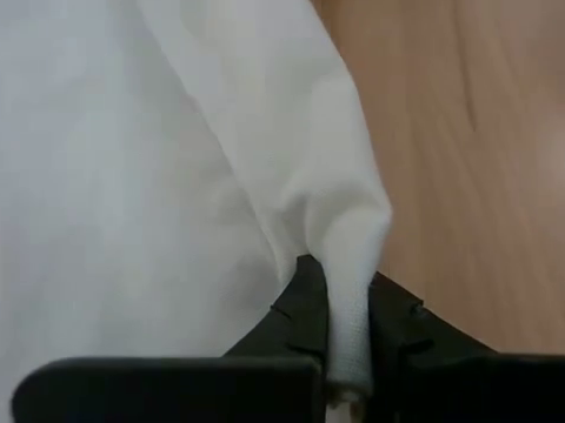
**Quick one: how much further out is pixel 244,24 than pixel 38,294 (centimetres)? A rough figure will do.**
about 3 cm

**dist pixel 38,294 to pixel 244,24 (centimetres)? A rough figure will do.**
about 12 cm

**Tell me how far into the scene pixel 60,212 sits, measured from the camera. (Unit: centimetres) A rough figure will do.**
about 12 cm

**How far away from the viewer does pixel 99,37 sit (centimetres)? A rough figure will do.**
about 14 cm

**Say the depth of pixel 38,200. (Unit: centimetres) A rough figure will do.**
about 12 cm

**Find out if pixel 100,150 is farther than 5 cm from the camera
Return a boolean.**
true

